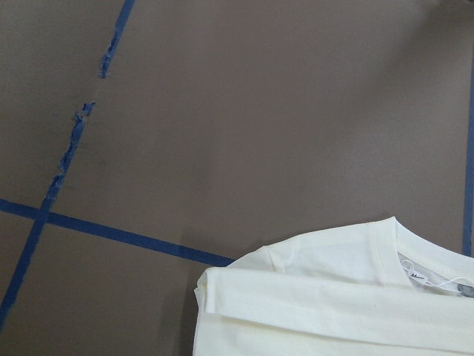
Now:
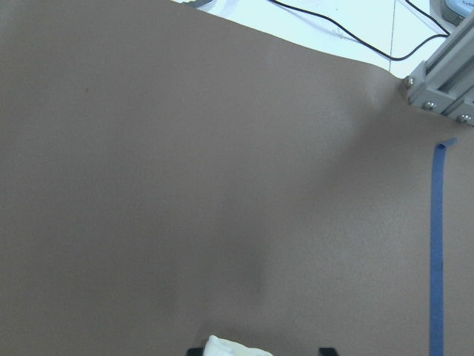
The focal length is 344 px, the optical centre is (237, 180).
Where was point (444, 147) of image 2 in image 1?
out of view
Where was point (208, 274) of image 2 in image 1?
[338, 107]
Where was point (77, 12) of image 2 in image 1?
out of view
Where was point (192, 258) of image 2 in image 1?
[327, 98]
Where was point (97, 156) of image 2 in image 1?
[263, 41]
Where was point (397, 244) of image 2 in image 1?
[449, 91]
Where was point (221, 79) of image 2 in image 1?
out of view
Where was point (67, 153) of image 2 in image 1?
[245, 40]
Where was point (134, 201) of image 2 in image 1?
[289, 67]
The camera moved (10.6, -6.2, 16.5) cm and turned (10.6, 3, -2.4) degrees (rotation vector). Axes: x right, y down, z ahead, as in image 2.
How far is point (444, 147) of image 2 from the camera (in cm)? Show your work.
Same point in image 1: out of view, so can't triangulate
Depth ≈ 29.1 cm
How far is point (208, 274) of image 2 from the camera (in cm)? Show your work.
Same point in image 1: (338, 107)
Lens distortion: small
With the camera's turn undone = (338, 107) rotated by (-10.6, -3, 2.4) degrees = (318, 176)
Parallax in x = 318 - 208 = 110 px
Pixels from centre = 318 - 237 = 81 px
Depth = (focal length × move right - pixels from centre × move ahead) / parallax = (344 × 10.6 - 81 × 16.5) / 110 = (3646.4 - 1336.5) / 110 = 2309.9 / 110 = 21.0 cm
